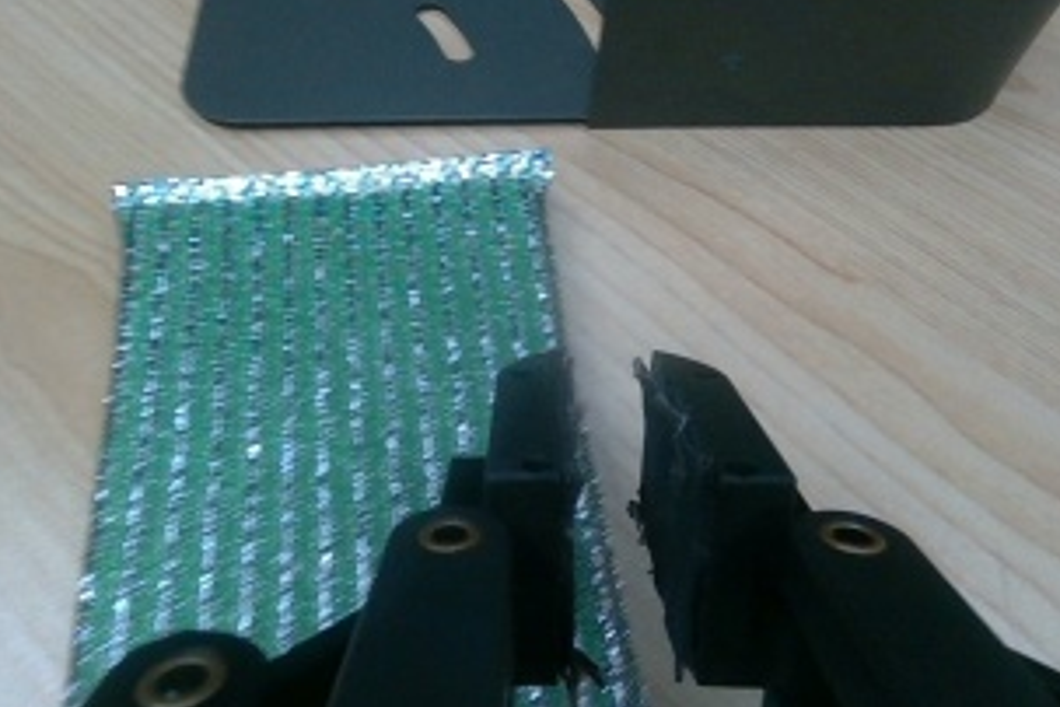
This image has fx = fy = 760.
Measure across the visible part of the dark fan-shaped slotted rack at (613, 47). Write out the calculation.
Actual size ≈ 20.9 cm
Edge pixels: (194, 45), (1026, 45)
Apparent size = 1026 - 194 = 832 px
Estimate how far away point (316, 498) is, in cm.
13.8
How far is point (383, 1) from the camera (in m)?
0.211
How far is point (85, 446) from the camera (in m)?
0.146
